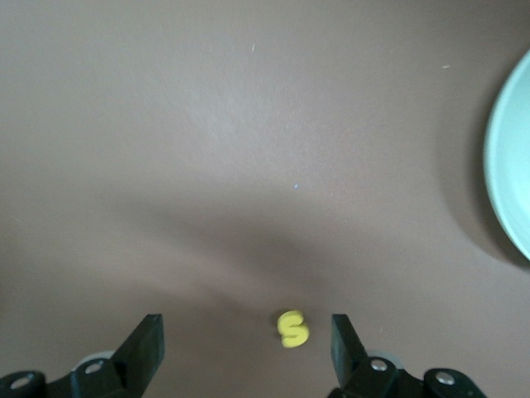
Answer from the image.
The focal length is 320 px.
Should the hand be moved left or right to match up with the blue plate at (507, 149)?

Right for the blue plate at (507, 149).

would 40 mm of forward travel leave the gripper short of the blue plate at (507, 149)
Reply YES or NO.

YES.

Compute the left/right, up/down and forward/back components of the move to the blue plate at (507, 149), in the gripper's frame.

It's 179 mm to the right, 94 mm up and 69 mm forward in the gripper's frame.

